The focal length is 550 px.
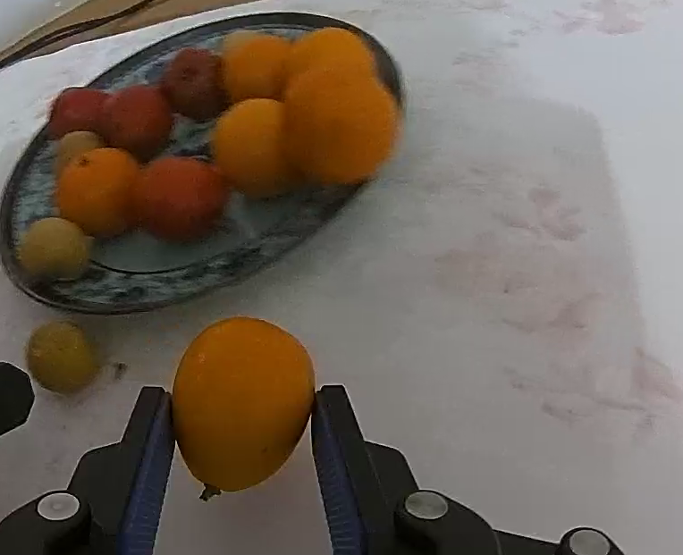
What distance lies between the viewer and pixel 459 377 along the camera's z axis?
5.67 inches

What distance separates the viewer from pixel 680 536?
10.5cm

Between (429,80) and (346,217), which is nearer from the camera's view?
(346,217)

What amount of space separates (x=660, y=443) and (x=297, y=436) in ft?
0.302

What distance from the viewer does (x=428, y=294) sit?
0.529 ft

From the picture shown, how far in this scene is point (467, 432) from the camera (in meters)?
0.135

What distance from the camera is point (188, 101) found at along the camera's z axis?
21.1 centimetres

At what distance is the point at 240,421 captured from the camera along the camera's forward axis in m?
0.106

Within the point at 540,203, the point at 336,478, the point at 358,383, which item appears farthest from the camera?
the point at 540,203

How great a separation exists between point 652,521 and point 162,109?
0.713ft

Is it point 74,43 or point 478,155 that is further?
point 74,43

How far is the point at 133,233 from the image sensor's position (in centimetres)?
19.4

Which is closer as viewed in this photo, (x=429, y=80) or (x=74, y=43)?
(x=429, y=80)

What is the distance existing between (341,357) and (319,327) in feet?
0.040

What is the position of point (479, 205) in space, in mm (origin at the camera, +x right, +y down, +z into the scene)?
(46, -23, 177)

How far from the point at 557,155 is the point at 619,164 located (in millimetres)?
23

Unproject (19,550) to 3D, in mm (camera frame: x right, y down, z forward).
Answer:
(-43, 39, 60)

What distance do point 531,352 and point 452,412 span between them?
2.7 cm

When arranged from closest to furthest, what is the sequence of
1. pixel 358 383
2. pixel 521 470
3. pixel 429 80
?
pixel 521 470 → pixel 358 383 → pixel 429 80

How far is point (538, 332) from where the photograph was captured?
14.6 cm

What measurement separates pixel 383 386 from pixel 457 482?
33 mm

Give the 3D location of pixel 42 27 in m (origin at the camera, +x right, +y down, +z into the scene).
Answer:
(-0.265, -0.231, 0.414)

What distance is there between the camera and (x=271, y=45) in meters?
0.206
